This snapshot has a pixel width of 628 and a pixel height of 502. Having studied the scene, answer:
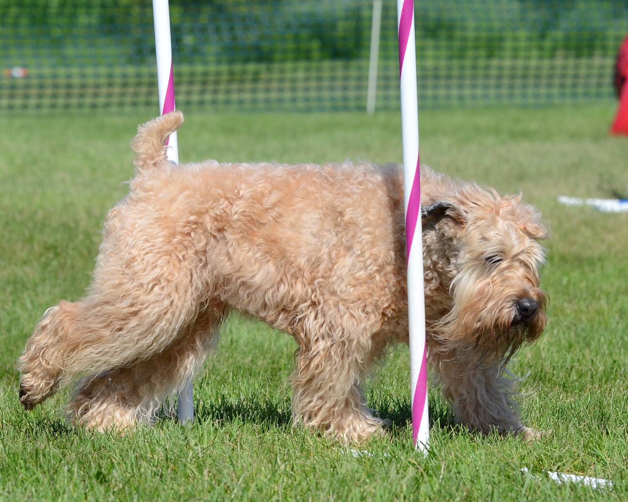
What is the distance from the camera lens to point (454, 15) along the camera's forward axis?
57.0 metres

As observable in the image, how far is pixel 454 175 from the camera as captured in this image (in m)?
22.9

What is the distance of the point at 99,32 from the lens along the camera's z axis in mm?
53656

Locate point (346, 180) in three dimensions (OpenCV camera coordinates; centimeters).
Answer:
(16, -34, 815)

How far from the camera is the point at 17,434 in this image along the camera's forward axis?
837 centimetres

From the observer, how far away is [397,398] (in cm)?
984

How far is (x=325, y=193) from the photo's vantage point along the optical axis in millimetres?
8055

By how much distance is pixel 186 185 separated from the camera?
26.8 feet

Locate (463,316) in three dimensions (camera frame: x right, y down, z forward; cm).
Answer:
(68, 30, 763)

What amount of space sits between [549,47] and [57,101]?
21.3m

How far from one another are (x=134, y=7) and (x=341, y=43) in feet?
24.7

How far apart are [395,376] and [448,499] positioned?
13.5 feet

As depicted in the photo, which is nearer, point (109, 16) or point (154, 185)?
point (154, 185)

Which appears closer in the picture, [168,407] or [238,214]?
[238,214]

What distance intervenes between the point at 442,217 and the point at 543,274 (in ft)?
24.9

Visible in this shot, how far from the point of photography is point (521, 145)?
2886 cm

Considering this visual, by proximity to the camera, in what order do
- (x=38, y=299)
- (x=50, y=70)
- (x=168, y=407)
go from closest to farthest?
(x=168, y=407), (x=38, y=299), (x=50, y=70)

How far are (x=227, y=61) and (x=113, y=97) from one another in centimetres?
1601

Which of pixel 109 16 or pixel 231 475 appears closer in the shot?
pixel 231 475

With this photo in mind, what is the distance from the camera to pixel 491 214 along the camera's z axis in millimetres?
7672

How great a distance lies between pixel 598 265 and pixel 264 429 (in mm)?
7599

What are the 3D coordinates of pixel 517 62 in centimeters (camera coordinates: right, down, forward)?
(620, -574, 5122)

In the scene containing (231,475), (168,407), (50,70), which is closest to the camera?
(231,475)
